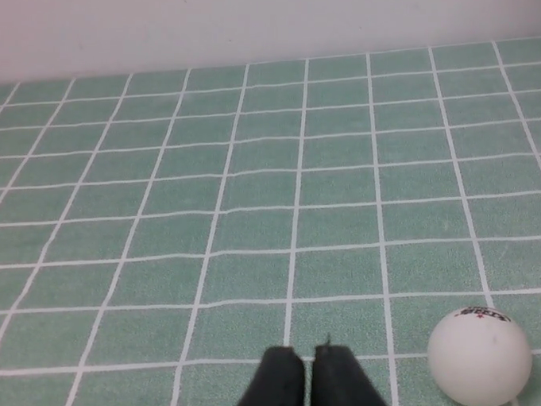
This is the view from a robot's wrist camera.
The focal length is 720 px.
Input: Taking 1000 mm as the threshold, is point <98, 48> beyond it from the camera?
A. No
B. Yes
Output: A.
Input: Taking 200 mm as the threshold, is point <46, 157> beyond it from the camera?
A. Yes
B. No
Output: A.
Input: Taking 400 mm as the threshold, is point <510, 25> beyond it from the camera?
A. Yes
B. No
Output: A.
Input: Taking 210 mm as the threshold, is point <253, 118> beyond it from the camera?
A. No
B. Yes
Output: B.
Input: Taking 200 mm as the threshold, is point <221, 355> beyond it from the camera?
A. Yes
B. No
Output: A.
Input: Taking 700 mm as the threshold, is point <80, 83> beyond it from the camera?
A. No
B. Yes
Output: A.
